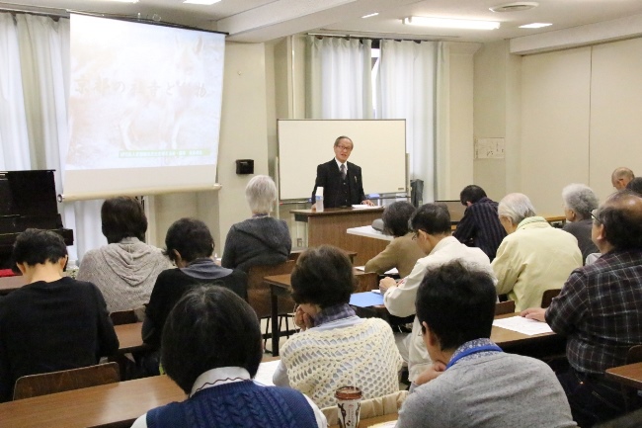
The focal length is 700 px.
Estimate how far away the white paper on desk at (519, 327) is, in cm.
330.5
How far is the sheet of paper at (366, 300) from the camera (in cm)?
388.1
